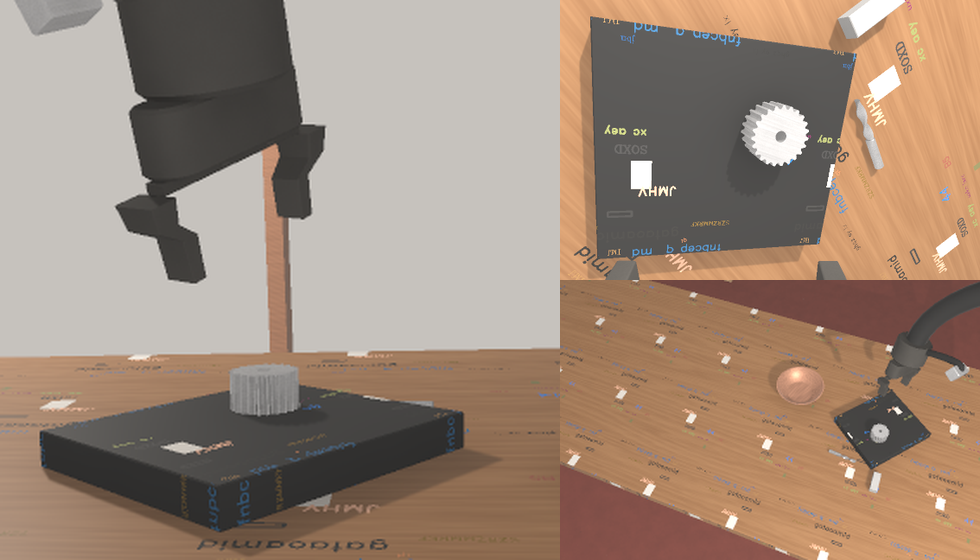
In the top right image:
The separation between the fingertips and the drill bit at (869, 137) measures 19.5 cm.
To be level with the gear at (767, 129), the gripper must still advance 9.2 cm.
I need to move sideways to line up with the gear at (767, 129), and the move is 2.1 cm to the right.
